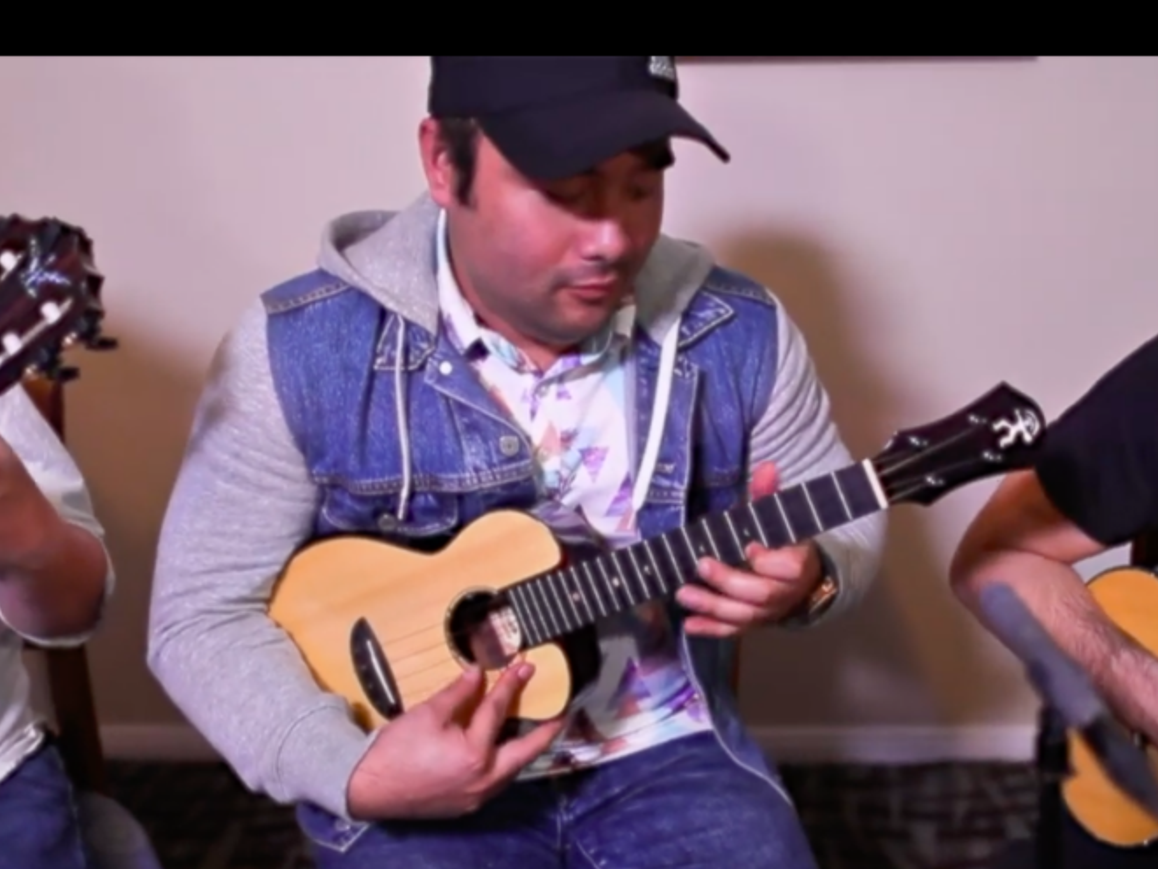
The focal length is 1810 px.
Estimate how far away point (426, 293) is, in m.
1.58
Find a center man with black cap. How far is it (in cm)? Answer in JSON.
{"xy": [458, 437], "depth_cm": 159.1}
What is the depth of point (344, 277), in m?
1.59
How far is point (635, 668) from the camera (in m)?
1.63
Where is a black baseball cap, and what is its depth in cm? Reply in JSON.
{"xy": [564, 107], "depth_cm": 142.7}
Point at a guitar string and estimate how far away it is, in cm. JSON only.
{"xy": [454, 664], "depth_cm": 157.4}
